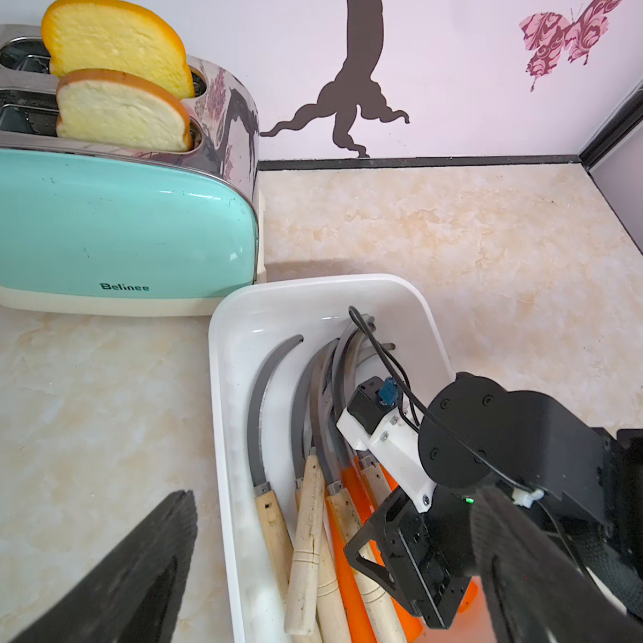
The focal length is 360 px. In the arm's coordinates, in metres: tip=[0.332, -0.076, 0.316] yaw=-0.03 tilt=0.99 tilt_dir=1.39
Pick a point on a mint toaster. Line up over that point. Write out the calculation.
Mint toaster: pixel (92, 229)
Where the gripper would land: (263, 518)
Error right in the image ≈ -0.157 m
Error up in the image ≈ 0.187 m
Image right, in the arm's axes = (cos(yaw), sin(yaw)) = (cos(-0.03), sin(-0.03)) = (1.000, -0.030)
Image up, in the arm's axes = (-sin(yaw), cos(yaw)) = (0.030, 1.000)
Move = error right × image right + error up × image up = -0.157 × (1.000, -0.030) + 0.187 × (0.030, 1.000) = (-0.151, 0.192) m
Goal = tip + move = (0.332, -0.076) + (-0.151, 0.192) = (0.181, 0.116) m
Length of the move = √((-0.151)² + 0.192²) = 0.244 m
Lined up before moving (within 0.02 m)? 0.244 ≥ 0.02, so no
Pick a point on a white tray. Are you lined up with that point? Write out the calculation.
White tray: pixel (270, 311)
Where the gripper would land: (263, 518)
Error right in the image ≈ -0.009 m
Error up in the image ≈ 0.192 m
Image right, in the arm's axes = (cos(yaw), sin(yaw)) = (cos(-0.03), sin(-0.03)) = (1.000, -0.030)
Image up, in the arm's axes = (-sin(yaw), cos(yaw)) = (0.030, 1.000)
Move = error right × image right + error up × image up = -0.009 × (1.000, -0.030) + 0.192 × (0.030, 1.000) = (-0.003, 0.192) m
Goal = tip + move = (0.332, -0.076) + (-0.003, 0.192) = (0.329, 0.116) m
Length of the move = √((-0.003)² + 0.192²) = 0.192 m
Lined up (within 0.02 m)? 0.192 ≥ 0.02, so no
